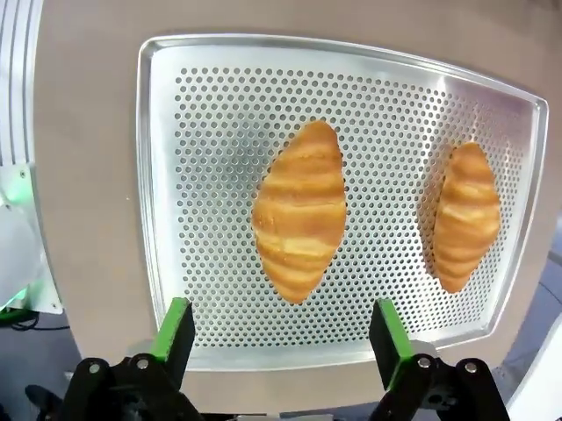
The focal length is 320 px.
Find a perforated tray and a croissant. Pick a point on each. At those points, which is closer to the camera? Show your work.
Perforated tray: at (159, 175), depth: about 24.1 cm
Croissant: at (300, 211), depth: about 21.6 cm
Compare the depths: 21.6 < 24.1
Answer: croissant
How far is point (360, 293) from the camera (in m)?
0.298
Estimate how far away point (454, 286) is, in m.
0.277
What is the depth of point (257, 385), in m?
0.327
